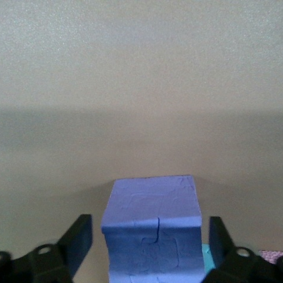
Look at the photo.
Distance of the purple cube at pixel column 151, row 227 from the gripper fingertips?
1.3 in
